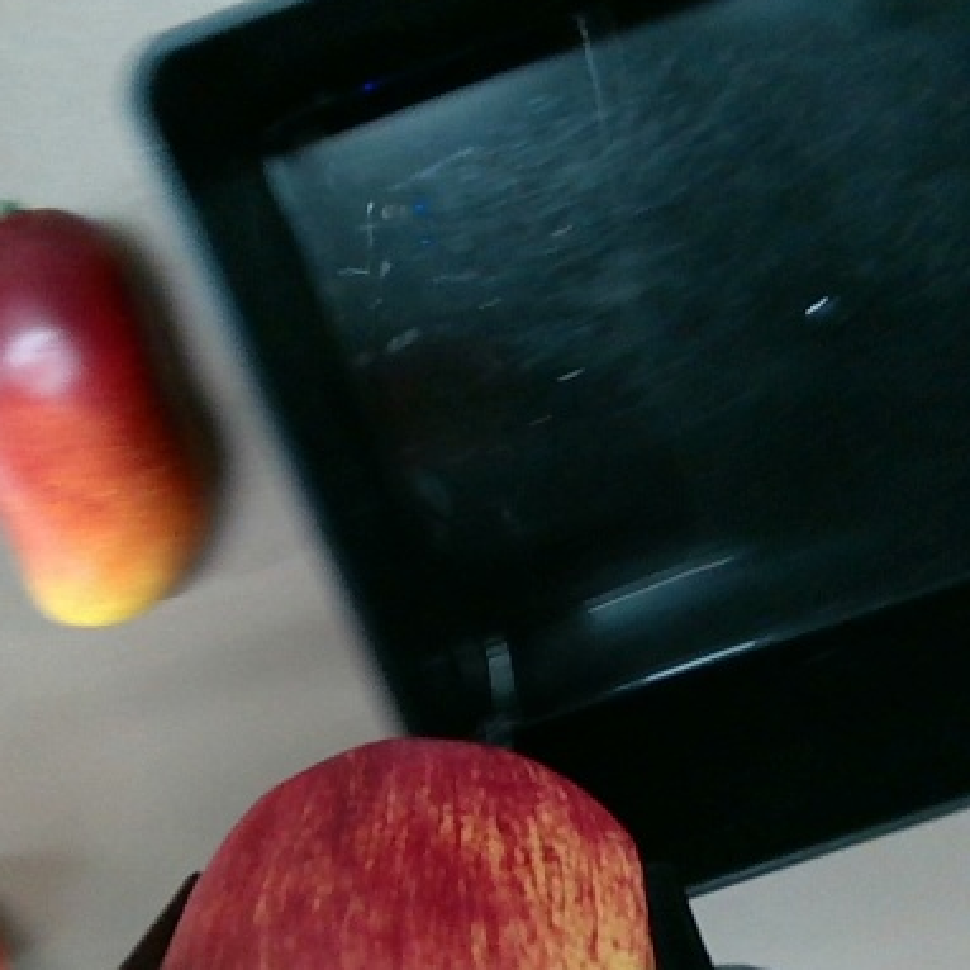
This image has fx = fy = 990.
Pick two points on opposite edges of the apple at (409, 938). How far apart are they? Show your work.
Real span ≈ 5.9 cm
Edge pixels: (173, 938), (652, 938)
Span in pixels = 652 − 173 = 479 px
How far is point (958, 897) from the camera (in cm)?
40.6
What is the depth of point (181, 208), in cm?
19.7
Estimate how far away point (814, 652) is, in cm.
35.4
